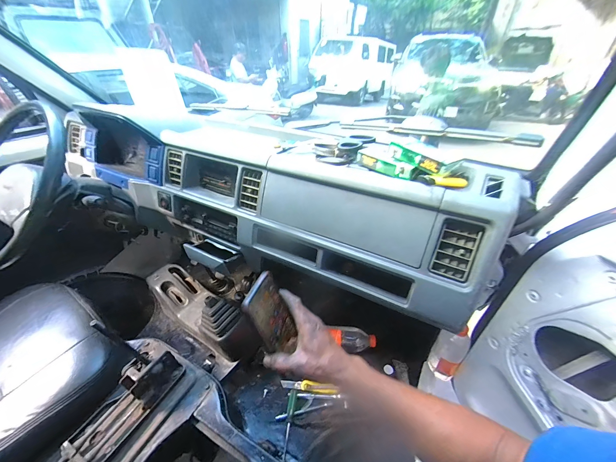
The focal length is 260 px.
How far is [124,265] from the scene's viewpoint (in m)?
1.062

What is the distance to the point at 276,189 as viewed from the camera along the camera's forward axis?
48.9 cm

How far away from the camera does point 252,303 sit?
368 mm

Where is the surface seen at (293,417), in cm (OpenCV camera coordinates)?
(-4.1, 52.4, 72.8)

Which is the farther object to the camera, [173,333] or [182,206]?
[173,333]

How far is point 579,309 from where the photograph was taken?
1.442 ft

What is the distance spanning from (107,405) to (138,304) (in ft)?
1.600

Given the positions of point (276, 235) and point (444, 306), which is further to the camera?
point (276, 235)

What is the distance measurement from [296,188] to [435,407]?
393mm

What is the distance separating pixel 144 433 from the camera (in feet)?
1.812

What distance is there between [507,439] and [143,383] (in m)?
0.633

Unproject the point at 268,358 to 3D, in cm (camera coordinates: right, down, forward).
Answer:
(-5.9, 19.0, 38.7)

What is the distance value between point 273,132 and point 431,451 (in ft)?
2.088

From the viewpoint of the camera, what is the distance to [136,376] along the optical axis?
55.3 cm

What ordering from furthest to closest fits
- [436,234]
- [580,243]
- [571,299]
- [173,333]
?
1. [173,333]
2. [580,243]
3. [571,299]
4. [436,234]

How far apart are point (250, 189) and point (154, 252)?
33.30 inches

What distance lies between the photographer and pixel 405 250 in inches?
15.80

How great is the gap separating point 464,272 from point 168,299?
0.954m

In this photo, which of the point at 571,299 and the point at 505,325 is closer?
the point at 571,299

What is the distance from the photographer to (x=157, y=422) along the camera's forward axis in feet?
1.866

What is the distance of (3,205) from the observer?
515mm

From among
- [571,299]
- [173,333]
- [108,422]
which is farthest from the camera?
[173,333]

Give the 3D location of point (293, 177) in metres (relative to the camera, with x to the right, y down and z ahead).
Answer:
(-0.027, -0.096, 0.468)
